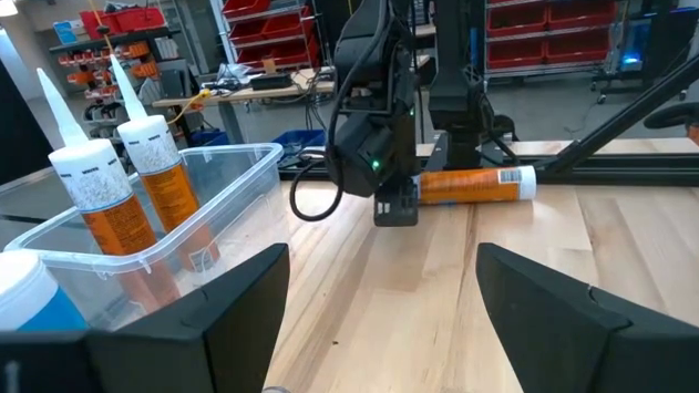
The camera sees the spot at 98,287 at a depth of 31.1 centimetres.
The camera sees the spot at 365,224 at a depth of 54.1 centimetres.
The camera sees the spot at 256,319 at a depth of 7.8 centimetres.
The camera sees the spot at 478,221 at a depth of 49.7 centimetres.
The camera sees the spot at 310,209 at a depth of 60.8 centimetres.
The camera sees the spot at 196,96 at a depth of 233.8 centimetres.
